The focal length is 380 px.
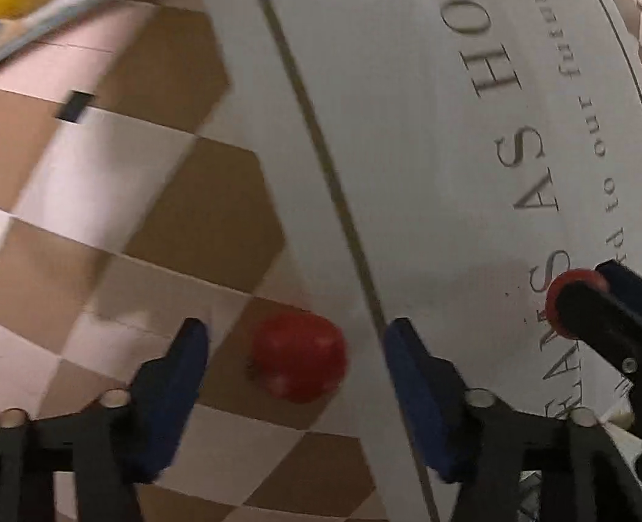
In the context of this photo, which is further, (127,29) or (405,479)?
(405,479)

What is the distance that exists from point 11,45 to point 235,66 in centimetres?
8.5

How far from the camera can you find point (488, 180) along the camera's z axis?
14.0cm

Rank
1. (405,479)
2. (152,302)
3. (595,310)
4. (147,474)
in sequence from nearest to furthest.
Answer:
(147,474), (595,310), (152,302), (405,479)

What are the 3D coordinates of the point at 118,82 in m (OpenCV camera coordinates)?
(-0.074, -0.064, 0.110)

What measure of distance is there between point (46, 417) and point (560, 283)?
0.211 metres

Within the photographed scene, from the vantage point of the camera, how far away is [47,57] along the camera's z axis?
10.2 centimetres

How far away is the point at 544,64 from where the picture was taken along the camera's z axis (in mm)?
141

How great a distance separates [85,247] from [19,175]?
4.2cm

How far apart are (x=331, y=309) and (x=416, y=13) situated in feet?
0.410

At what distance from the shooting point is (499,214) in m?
0.142

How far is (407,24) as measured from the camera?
127mm

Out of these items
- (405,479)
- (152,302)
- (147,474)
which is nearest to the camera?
(147,474)

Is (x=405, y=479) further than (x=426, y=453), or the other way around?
(x=405, y=479)

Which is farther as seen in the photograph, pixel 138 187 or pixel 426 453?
pixel 138 187

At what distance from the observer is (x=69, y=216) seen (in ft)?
0.369

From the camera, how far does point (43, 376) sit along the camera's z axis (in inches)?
4.57

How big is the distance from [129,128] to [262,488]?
0.152 meters

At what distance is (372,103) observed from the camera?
128 millimetres

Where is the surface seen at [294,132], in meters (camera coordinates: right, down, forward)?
(-0.009, -0.044, 0.124)

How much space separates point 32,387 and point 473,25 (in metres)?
0.247

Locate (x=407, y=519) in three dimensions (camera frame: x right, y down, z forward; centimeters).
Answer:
(4.6, 13.2, 15.3)

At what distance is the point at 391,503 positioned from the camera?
0.150 m
